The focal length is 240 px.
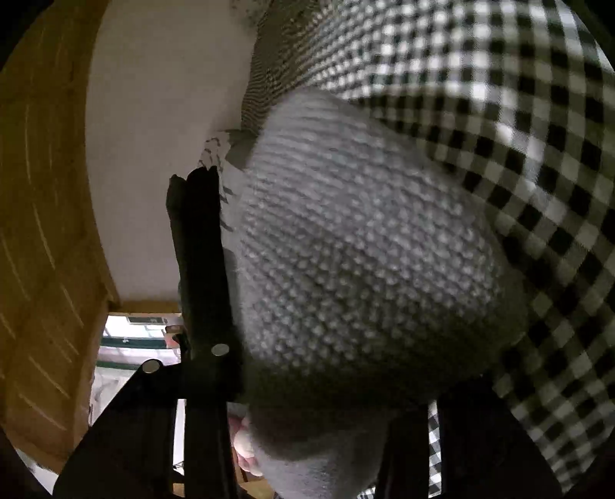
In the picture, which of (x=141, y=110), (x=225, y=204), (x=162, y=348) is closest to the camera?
(x=225, y=204)

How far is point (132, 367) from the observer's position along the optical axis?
1749 mm

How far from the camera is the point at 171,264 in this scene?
51.05 inches

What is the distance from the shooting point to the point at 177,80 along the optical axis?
0.794 metres

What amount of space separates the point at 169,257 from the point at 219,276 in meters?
0.890

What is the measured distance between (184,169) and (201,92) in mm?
415

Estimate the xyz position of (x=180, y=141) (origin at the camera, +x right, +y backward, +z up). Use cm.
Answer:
(-63.5, -97.6, 55.9)

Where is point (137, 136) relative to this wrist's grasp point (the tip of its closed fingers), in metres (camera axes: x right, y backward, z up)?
(-0.861, -0.734, 0.623)

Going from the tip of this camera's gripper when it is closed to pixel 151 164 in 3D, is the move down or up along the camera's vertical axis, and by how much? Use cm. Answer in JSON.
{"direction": "up", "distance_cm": 49.1}

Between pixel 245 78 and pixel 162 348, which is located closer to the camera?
pixel 245 78

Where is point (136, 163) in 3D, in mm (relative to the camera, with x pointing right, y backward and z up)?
(-885, -932, 461)

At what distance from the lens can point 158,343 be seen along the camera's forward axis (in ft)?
5.859

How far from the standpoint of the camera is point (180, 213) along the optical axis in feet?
1.698

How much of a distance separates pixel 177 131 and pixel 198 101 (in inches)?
7.28

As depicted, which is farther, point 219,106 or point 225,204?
point 219,106

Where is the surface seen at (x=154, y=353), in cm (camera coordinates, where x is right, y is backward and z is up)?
(-148.6, -180.5, -99.2)

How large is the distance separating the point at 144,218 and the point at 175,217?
836 mm

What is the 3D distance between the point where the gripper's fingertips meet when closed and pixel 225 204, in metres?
0.459

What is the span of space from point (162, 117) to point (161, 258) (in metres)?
0.822

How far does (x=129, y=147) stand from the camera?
0.872m

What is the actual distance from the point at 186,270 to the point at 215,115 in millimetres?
844

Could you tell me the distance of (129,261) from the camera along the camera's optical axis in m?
1.171

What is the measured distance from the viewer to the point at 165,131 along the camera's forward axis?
0.916 meters

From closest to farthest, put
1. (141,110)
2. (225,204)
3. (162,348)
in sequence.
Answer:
(225,204) < (141,110) < (162,348)

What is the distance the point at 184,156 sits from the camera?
1025 millimetres

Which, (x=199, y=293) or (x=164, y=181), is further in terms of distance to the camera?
(x=164, y=181)
